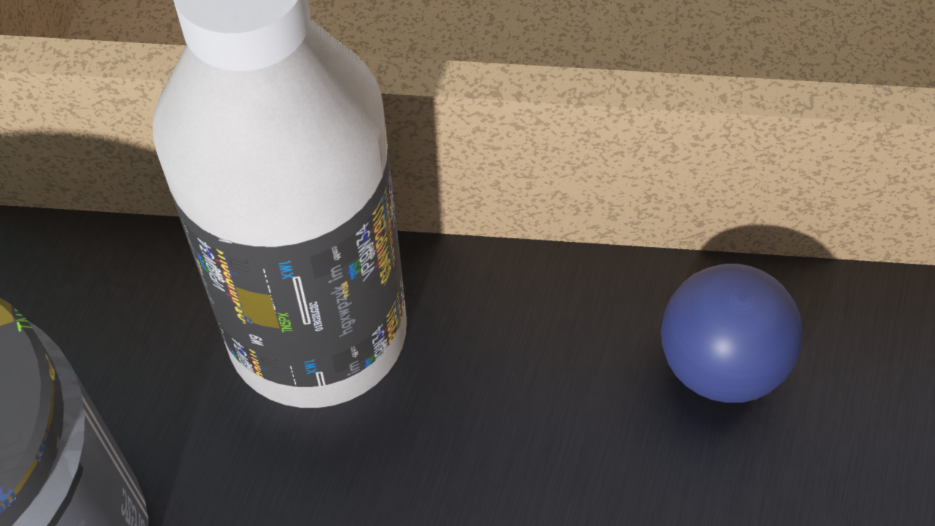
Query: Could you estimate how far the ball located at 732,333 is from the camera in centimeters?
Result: approximately 39.7 centimetres
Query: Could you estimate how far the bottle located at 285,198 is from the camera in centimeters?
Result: approximately 33.4 centimetres
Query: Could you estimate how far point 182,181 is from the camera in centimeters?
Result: approximately 33.8 centimetres
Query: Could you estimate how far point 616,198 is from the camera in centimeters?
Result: approximately 43.8 centimetres
